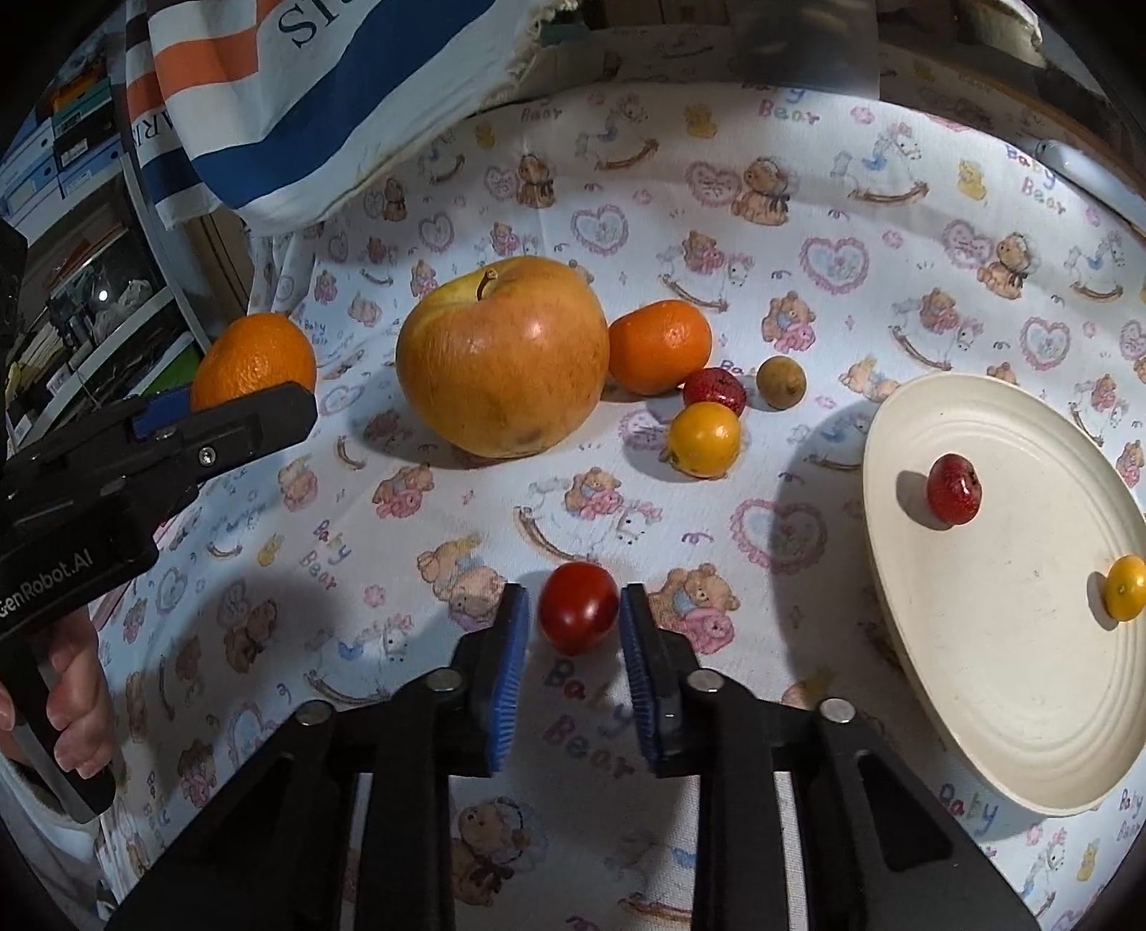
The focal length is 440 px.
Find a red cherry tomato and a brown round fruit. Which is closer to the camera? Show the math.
Red cherry tomato: pixel (577, 606), depth ≈ 11.7 cm
Brown round fruit: pixel (781, 382), depth ≈ 17.1 cm
Depths: 11.7 < 17.1
Answer: red cherry tomato
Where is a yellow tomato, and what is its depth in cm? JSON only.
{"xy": [702, 438], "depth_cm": 15.0}
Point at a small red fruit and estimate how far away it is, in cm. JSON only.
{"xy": [713, 389], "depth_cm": 16.7}
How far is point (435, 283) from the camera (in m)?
0.30
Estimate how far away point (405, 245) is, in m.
0.29
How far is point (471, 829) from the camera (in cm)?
9.4
